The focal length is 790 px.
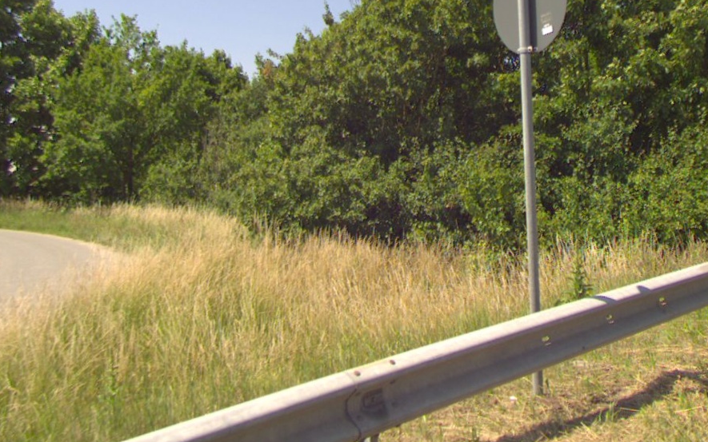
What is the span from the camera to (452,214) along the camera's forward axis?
16.2 m

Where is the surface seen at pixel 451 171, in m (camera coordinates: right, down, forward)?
(2.04, -1.01, 16.50)

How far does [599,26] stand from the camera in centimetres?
1754

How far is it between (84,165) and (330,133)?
54.5 feet

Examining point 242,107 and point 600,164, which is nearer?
point 600,164

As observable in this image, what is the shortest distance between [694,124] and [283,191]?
339 inches

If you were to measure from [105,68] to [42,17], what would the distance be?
6667 millimetres

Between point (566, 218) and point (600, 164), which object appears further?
point (600, 164)

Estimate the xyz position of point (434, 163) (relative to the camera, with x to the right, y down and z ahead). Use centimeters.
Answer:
(165, -115, 1621)

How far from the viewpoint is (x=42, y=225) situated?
30076mm

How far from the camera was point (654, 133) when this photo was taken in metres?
17.1

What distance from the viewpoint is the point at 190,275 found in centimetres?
1108

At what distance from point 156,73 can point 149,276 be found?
27.9 metres

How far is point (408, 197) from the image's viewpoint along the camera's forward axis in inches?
665

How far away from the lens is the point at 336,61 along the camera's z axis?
18344mm

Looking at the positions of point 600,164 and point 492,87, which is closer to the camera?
point 600,164

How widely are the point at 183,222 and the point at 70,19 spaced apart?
2232cm

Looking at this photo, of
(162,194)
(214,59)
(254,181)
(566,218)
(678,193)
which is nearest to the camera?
(566,218)

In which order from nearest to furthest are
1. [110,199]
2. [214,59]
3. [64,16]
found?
1. [110,199]
2. [64,16]
3. [214,59]

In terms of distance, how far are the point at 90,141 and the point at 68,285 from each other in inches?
945

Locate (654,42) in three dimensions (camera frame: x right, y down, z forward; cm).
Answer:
(694, -396, 1805)

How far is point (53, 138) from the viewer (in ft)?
123

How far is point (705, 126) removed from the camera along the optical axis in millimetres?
16248
